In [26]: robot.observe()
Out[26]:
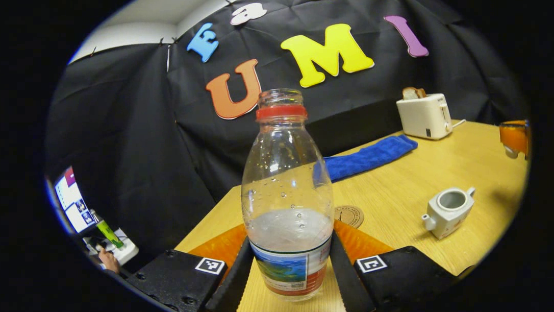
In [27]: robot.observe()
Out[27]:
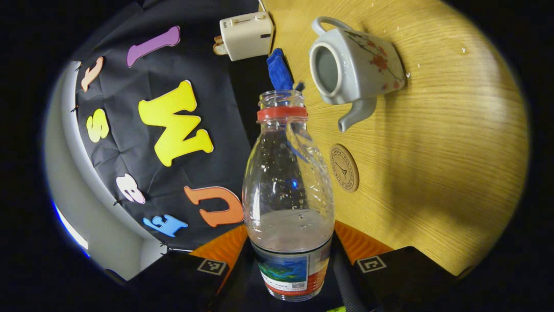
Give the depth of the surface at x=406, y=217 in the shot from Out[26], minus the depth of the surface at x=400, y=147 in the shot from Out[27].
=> 3 centimeters
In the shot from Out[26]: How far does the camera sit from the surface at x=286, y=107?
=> approx. 9 centimeters
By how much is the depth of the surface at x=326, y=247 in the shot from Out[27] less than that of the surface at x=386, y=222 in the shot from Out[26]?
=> 10 centimeters
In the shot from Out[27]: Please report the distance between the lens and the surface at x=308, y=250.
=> approx. 8 centimeters
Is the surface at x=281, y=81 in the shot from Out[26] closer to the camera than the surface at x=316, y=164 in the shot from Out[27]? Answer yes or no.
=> no
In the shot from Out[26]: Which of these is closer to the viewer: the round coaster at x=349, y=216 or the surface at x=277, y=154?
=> the surface at x=277, y=154
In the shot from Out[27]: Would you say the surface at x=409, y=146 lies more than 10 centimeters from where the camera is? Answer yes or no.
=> yes
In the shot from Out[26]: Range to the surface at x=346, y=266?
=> approx. 7 centimeters
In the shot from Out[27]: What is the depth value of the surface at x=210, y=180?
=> approx. 66 centimeters
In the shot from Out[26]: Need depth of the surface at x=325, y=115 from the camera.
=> approx. 57 centimeters
